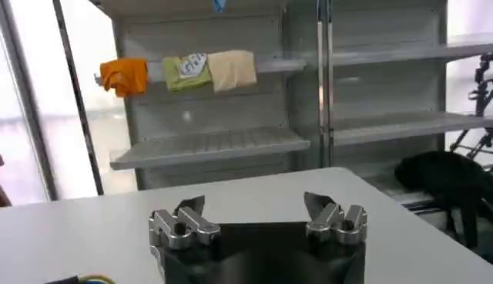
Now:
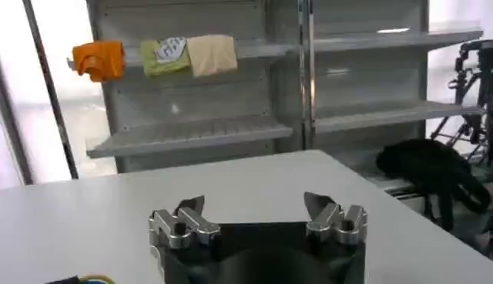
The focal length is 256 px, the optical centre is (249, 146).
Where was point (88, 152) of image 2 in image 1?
[112, 164]
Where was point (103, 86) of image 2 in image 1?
[125, 99]
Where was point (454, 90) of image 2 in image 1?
[474, 101]
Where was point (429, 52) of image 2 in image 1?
[448, 64]
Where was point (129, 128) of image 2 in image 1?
[149, 139]
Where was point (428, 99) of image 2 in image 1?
[448, 110]
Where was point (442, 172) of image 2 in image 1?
[465, 186]
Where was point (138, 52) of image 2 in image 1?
[160, 67]
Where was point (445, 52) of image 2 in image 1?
[464, 63]
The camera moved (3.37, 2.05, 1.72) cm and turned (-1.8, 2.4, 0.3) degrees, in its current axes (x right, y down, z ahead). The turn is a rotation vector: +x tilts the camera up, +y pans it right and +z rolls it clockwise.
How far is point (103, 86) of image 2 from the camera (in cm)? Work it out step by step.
In image 1: (125, 99)
Lens distortion: small
With the camera's turn undone = (125, 99) rotated by (1.8, -2.4, -0.3) degrees = (110, 90)
Shift in x = 110 - 103 = 7 px, too small to triangulate
Estimated depth: about 137.0 cm
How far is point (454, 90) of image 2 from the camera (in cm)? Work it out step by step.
In image 1: (474, 101)
Lens distortion: small
With the camera's turn undone = (474, 101) rotated by (1.8, -2.4, -0.3) degrees = (457, 93)
Shift in x = 457 - 454 = 3 px, too small to triangulate
Estimated depth: about 166.9 cm
